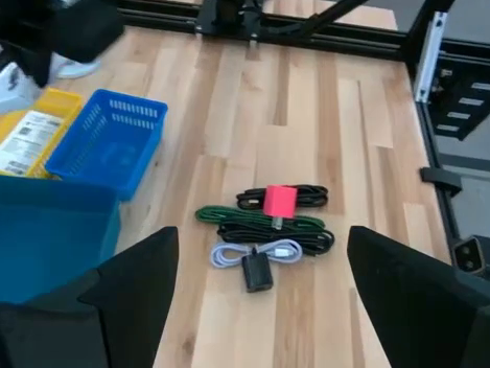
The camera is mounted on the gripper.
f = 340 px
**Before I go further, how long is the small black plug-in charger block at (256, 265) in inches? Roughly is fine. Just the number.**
2

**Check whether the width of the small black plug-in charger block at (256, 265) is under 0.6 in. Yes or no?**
No.

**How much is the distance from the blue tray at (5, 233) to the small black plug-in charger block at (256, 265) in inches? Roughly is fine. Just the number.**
13

